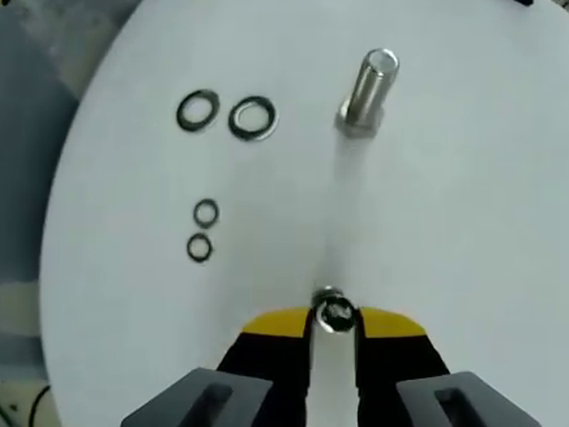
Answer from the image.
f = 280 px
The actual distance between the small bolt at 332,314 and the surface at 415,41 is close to twenty-three centimetres.
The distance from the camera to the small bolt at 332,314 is twelve centimetres.
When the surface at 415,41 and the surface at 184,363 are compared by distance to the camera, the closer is the surface at 184,363.
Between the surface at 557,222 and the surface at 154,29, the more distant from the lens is the surface at 154,29.
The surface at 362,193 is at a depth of seventeen centimetres.
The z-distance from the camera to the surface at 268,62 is nineteen centimetres.
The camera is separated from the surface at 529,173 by sixteen centimetres.
